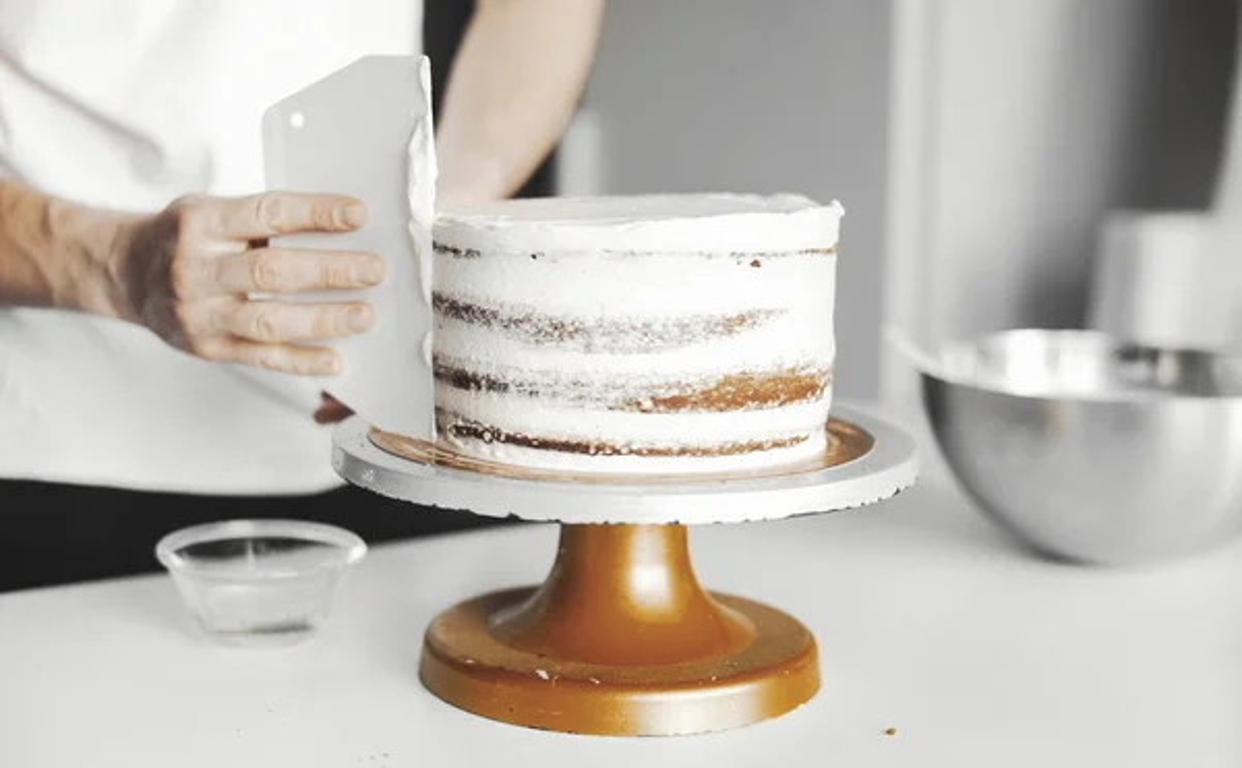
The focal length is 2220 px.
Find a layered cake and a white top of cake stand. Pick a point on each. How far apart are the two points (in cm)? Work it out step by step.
Layered cake: at (636, 332), depth: about 112.1 cm
White top of cake stand: at (638, 495), depth: about 106.2 cm
Offset across the image: about 8.0 cm
Depth offset = 112.1 - 106.2 = 5.9 cm
Distance = sqrt(offset across the image^2 + depth offset^2) = sqrt(8.0^2 + 5.9^2) = 9.9 cm
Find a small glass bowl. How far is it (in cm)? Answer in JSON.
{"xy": [259, 576], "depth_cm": 120.7}
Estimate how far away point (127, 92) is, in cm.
149.1
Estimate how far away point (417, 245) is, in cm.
116.5
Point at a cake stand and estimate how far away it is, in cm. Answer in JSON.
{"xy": [624, 586], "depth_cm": 118.0}
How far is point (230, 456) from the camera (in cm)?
159.5
